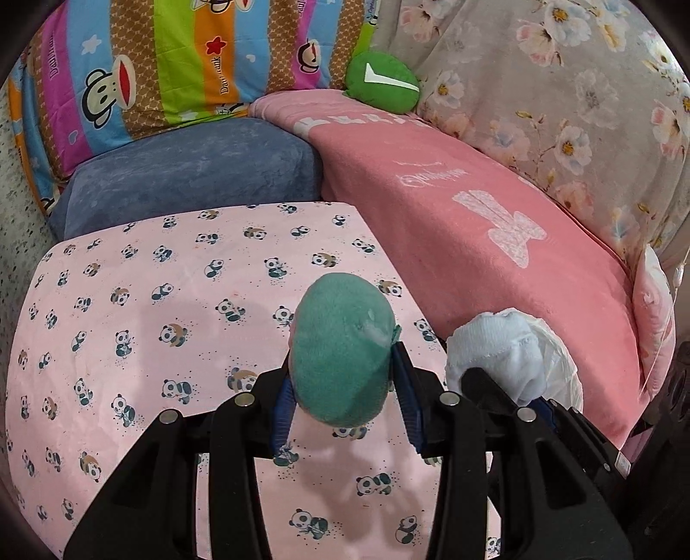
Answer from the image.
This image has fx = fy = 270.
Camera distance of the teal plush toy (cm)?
10 cm.

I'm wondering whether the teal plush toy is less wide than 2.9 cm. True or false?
False.

